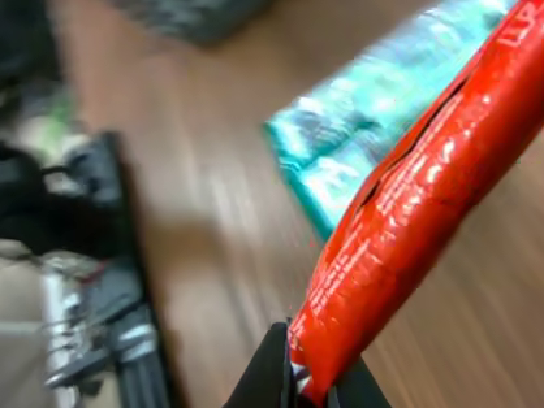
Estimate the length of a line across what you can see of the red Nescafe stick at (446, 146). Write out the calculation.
True size ≈ 1.6 cm
Opposite edges: (416, 123), (494, 184)
Size in pixels = √((494 − 416)² + (184 − 123)²) = 99 px
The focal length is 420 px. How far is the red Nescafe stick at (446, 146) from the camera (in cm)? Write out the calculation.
Depth = focal length × true size / size in pixels = 420 × 1.6 / 99 = 6.8 cm
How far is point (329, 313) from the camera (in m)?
0.072
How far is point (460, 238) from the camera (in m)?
0.325
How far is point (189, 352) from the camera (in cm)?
40.8
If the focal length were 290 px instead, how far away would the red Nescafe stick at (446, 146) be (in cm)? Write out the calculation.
Depth = focal length × true size / size in pixels = 290 × 1.6 / 99 = 4.7 cm
